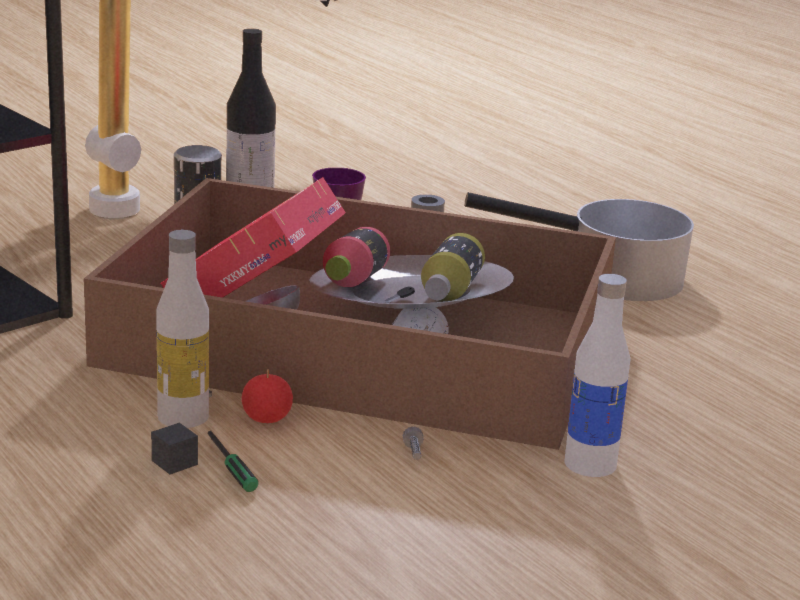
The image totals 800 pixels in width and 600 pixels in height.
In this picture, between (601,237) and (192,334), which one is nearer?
(192,334)

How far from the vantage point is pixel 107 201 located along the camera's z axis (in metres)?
2.335

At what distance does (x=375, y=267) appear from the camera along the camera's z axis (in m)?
1.983

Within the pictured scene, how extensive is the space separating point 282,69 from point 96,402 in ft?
5.008

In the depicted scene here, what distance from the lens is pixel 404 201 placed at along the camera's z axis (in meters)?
2.496

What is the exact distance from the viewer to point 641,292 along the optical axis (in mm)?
2162

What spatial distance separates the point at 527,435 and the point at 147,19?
6.843 ft

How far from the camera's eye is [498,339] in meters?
2.018

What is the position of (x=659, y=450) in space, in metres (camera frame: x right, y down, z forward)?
(0.305, 0.177, 1.769)

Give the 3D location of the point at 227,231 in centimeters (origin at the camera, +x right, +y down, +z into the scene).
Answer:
(-25.3, -10.0, 220.8)

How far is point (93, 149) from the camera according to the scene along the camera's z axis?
7.635 ft

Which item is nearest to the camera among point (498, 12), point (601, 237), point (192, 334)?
point (192, 334)

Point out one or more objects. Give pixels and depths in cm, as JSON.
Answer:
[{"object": "bottle", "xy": [251, 120], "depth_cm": 228.6}]

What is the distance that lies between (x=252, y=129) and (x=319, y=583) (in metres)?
0.981

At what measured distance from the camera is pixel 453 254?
1917 mm

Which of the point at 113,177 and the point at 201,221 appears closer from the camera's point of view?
the point at 201,221

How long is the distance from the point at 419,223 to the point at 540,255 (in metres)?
0.177

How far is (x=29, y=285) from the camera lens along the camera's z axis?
2.074 metres
